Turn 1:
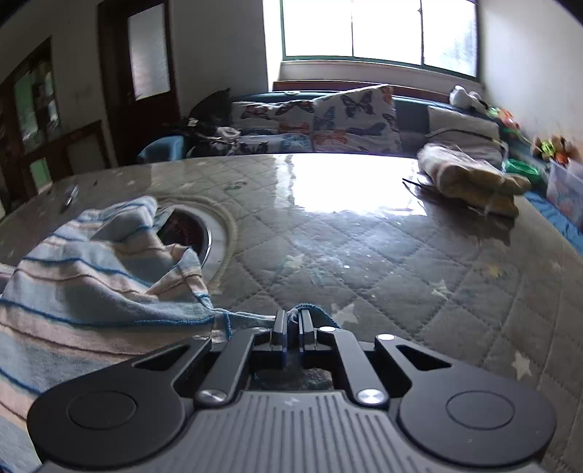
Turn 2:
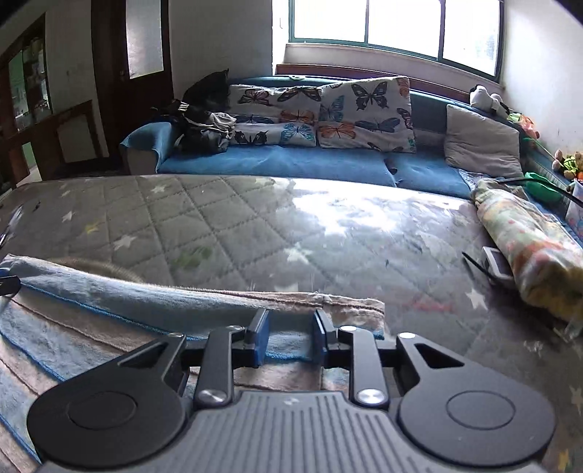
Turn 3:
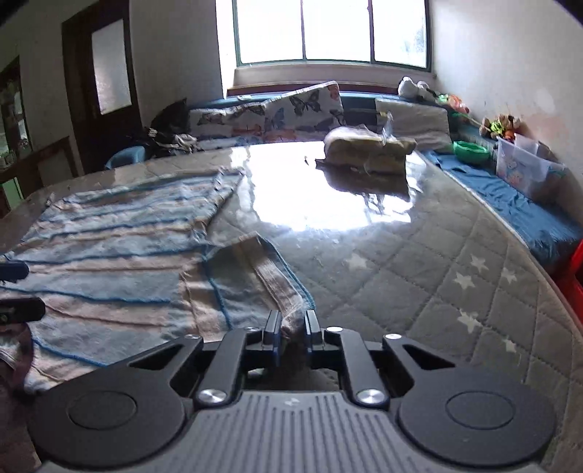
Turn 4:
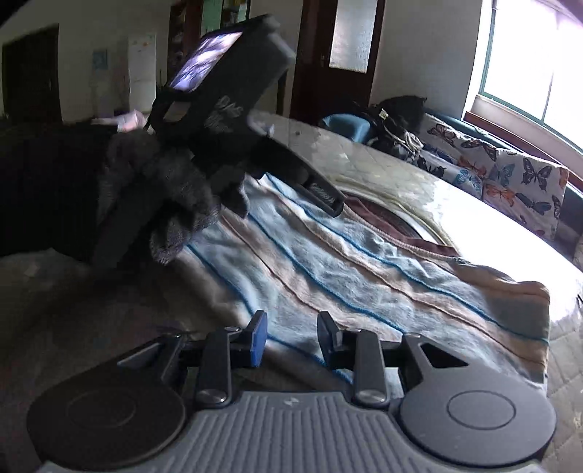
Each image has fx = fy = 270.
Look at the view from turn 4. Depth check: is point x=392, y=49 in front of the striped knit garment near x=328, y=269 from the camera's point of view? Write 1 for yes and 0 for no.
0
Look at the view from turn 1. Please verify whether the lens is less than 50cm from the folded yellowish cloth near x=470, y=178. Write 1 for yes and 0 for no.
1
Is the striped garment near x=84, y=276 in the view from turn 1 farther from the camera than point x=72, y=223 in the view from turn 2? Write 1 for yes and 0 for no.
0
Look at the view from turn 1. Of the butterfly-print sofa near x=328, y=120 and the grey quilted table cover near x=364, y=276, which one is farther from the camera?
the butterfly-print sofa
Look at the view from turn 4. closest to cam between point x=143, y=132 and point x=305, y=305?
point x=143, y=132
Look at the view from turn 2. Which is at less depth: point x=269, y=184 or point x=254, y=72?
point x=269, y=184
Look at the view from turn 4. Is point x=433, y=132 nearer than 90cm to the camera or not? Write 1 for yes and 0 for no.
0
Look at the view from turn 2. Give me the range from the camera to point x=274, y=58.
approximately 152.0cm
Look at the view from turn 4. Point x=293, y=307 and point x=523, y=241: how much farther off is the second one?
approximately 13.9cm
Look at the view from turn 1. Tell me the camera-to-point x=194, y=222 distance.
approximately 31.0cm
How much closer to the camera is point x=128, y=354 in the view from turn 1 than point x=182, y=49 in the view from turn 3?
144.0cm
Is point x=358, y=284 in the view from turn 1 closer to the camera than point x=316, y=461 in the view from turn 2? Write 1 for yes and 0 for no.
0
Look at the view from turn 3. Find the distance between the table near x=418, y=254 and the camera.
approximately 24.0cm
